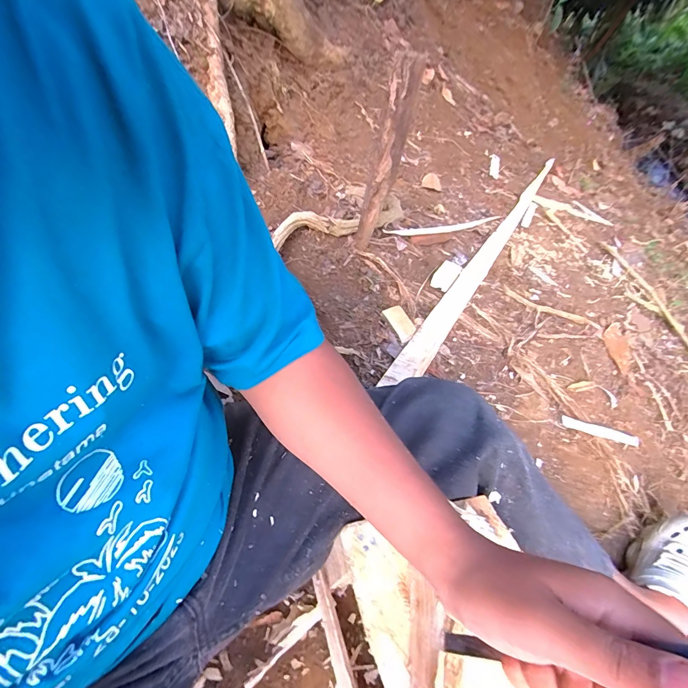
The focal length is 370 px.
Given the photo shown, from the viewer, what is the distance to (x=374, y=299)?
33.32 inches

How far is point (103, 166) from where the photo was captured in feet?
0.55

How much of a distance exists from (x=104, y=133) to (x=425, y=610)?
38.3cm

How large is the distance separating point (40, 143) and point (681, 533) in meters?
0.88

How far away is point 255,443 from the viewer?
1.329 feet

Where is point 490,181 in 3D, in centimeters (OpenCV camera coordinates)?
(58.6, -64.9, 146.1)

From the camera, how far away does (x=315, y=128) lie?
1.17 metres

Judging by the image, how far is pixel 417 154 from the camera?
4.682 feet

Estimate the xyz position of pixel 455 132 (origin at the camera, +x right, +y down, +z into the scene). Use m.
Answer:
(0.497, -0.947, 1.635)

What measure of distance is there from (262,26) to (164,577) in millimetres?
1343

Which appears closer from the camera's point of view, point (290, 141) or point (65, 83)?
point (65, 83)

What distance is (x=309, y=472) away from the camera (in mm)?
390

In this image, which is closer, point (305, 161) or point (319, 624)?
point (319, 624)

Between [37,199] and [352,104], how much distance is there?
1436 millimetres

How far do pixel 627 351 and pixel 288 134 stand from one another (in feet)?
3.59

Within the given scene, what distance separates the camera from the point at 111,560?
0.647 ft

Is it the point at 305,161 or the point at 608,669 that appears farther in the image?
the point at 305,161

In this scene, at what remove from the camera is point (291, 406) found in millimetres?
302

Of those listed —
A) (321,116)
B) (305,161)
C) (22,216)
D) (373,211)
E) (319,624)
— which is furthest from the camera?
(321,116)

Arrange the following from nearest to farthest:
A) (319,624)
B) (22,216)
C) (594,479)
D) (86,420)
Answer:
(22,216) → (86,420) → (319,624) → (594,479)

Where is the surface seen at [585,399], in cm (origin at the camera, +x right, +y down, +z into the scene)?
(51.5, 11.9, 78.0)

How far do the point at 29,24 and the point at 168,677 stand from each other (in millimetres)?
411

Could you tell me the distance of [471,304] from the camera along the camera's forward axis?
898mm
